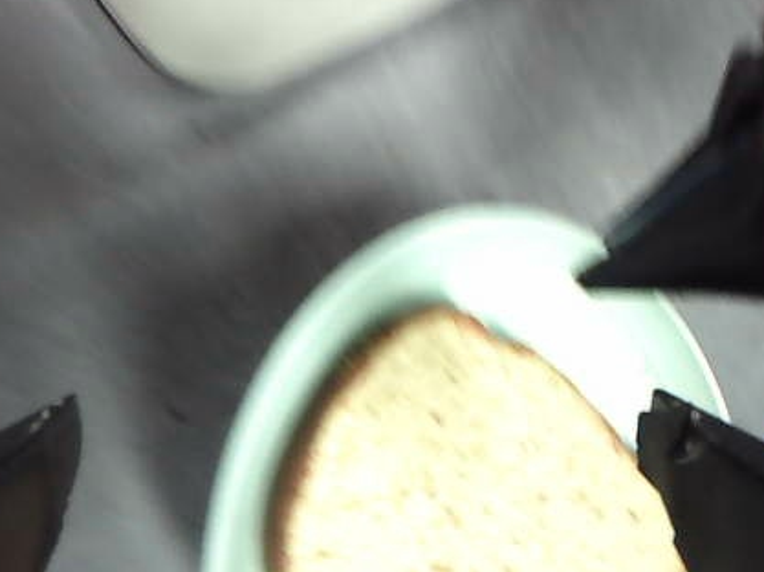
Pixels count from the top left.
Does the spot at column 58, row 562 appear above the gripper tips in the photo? No.
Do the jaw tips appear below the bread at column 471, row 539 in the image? No.
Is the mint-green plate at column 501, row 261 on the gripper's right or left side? Right.
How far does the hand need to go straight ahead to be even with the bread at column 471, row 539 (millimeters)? 91 millimeters.
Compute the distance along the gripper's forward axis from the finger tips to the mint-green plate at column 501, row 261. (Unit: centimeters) 14.4 centimeters.
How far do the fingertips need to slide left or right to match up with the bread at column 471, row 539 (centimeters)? Right 3.2 centimeters.
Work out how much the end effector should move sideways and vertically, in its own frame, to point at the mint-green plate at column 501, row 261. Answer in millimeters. Right 46 millimeters, down 28 millimeters.
